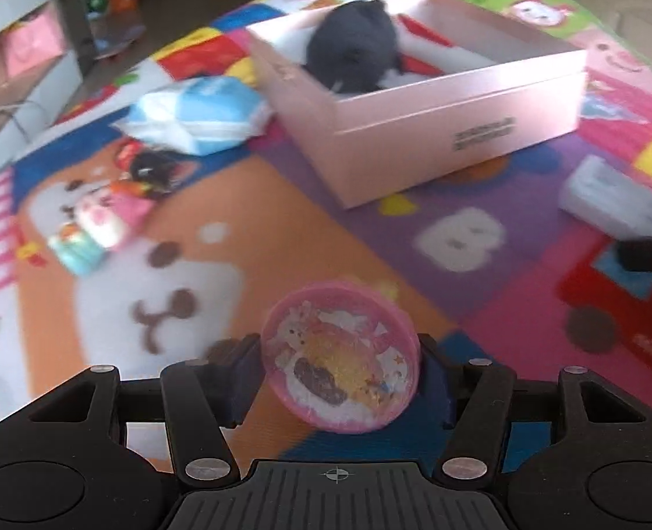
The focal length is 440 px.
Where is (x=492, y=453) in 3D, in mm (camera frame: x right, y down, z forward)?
(27, 32, 63)

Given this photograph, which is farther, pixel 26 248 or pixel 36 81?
pixel 36 81

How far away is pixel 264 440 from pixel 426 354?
0.09 meters

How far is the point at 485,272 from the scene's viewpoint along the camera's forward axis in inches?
8.22

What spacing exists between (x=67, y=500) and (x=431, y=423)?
5.52 inches

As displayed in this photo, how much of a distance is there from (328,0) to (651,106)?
458 millimetres

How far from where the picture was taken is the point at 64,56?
1.77 m

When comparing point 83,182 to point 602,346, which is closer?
point 602,346

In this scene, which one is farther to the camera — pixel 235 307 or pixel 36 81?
pixel 36 81

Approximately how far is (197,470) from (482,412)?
2.08 inches

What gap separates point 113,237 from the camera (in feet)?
0.76

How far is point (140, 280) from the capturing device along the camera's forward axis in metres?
0.23

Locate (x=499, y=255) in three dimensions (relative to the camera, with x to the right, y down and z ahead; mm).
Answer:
(90, -4, 215)

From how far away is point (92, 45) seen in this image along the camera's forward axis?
6.956 feet

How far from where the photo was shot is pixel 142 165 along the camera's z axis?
0.28 m

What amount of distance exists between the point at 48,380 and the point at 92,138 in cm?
26.1

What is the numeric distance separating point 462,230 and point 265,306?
0.370ft

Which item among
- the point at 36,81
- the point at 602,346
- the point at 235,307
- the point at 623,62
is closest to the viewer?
the point at 602,346

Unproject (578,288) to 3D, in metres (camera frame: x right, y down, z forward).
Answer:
(0.127, 0.013, 0.193)

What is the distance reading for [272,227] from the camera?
25.0 cm

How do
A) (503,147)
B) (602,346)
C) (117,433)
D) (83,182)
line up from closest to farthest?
(117,433), (602,346), (503,147), (83,182)

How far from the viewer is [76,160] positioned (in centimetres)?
33.8

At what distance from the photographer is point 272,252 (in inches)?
9.30
